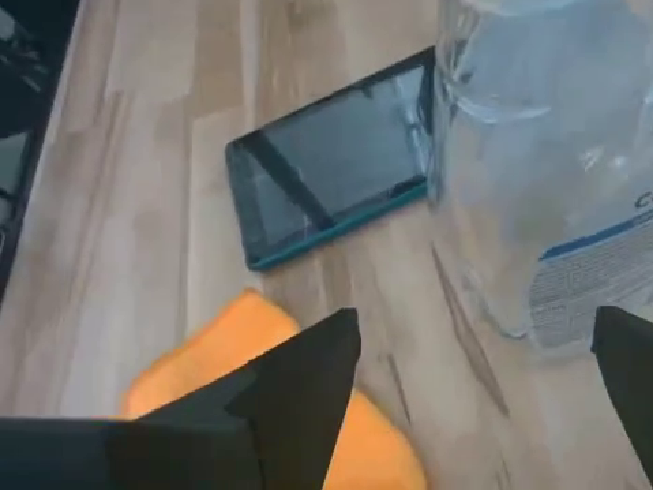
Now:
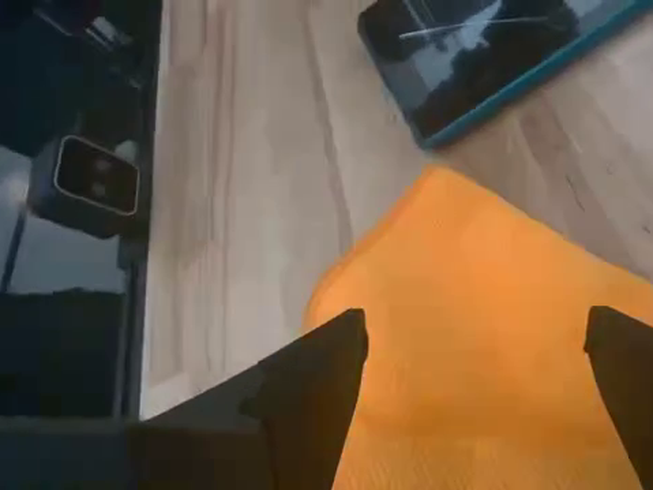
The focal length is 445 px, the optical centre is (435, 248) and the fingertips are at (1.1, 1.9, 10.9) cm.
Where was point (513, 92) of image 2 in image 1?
[322, 239]
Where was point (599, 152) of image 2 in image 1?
[366, 298]
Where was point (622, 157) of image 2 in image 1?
[379, 305]
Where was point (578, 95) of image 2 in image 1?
[364, 252]
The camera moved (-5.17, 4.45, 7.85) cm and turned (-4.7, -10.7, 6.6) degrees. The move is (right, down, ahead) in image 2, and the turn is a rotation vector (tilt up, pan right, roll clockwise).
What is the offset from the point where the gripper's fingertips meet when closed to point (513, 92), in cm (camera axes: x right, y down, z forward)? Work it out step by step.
In image 1: (322, 239)
Lens distortion: small
Without the rotation = (322, 239) rotated by (4.7, 10.7, -6.6) degrees = (405, 211)
Parallax in y = 211 − 92 = 119 px
Pixels from centre = 211 − 248 = -37 px
Depth = (focal length × move down − pixels from centre × move ahead) / parallax = (445 × 4.45 − (-37) × 7.85) / 119 = (1980.25 − (-290.45)) / 119 = 2270.7 / 119 = 19.1 cm
Right of the camera = (x − centre x) × depth / focal length = (513 − 435) × 19.1 / 445 = 3.3 cm
Down from the camera = (y − centre y) × depth / focal length = (92 − 248) × 19.1 / 445 = -6.7 cm
From the fingertips = (right, down, depth) − fingertips = (3.3, -6.7, 19.1) − (1.1, 1.9, 10.9) = (2.2, -8.6, 8.2) cm
Is that point where the fingertips would close? no
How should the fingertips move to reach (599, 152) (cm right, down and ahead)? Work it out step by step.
In image 1: (366, 298)
Lens distortion: small
Without the rotation = (366, 298) rotated by (4.7, 10.7, -6.6) degrees = (454, 264)
Parallax in x = 454 − 599 = -145 px
Pixels from centre = 454 − 435 = 19 px
Depth = (focal length × move right − pixels from centre × move ahead) / parallax = (445 × (-5.17) − 19 × 7.85) / (-145) = (-2300.65 − 149.15) / (-145) = -2449.8 / (-145) = 16.9 cm
Right of the camera = (x − centre x) × depth / focal length = (599 − 435) × 16.9 / 445 = 6.2 cm
Down from the camera = (y − centre y) × depth / focal length = (152 − 248) × 16.9 / 445 = -3.6 cm
From the fingertips = (right, down, depth) − fingertips = (6.2, -3.6, 16.9) − (1.1, 1.9, 10.9) = (5.1, -5.5, 6.0) cm
Is that point where the fingertips would close? no
